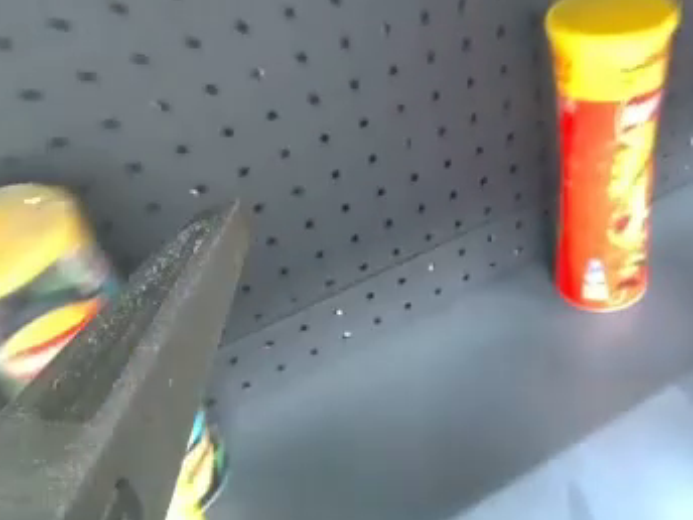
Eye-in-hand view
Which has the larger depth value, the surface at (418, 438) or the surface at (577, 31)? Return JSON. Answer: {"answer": "surface at (418, 438)"}
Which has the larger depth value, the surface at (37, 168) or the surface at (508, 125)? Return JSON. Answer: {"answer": "surface at (508, 125)"}
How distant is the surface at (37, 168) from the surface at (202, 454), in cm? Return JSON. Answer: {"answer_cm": 17.2}
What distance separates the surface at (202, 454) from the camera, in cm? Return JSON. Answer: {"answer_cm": 38.2}
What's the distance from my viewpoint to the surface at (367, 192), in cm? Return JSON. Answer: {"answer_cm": 41.5}
